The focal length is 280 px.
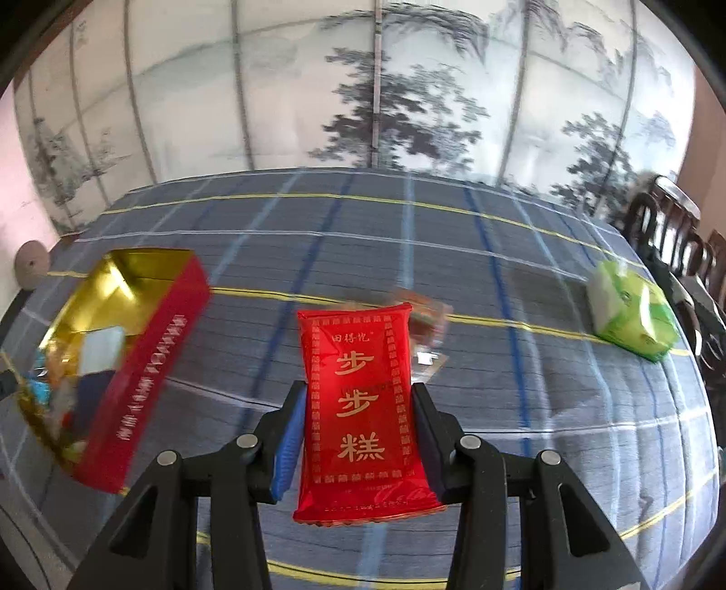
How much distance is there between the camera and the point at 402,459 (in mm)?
94

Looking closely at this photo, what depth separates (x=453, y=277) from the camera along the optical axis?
281 mm

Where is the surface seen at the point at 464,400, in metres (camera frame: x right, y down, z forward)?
(0.080, 0.065, 0.191)

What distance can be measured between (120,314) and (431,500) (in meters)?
0.354

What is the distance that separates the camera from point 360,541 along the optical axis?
12.7 centimetres

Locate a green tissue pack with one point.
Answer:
[630, 318]

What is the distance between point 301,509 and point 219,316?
0.673 feet

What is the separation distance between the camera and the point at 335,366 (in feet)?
0.396

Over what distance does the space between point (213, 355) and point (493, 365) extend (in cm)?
23.7

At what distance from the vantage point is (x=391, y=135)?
0.789 meters

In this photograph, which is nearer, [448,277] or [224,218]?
[448,277]

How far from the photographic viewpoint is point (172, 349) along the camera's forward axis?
20.5 centimetres

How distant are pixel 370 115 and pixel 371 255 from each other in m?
0.728

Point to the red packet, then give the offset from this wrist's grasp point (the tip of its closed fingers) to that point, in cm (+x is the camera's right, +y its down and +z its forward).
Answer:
(361,416), offset (0.1, 0.4, -2.3)

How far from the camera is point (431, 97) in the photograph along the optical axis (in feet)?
2.211

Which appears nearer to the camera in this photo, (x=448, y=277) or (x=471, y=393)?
(x=471, y=393)

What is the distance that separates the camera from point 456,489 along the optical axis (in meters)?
0.060

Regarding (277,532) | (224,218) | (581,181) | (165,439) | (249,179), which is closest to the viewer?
(277,532)

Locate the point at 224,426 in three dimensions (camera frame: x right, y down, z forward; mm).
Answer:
(-97, 81, 174)
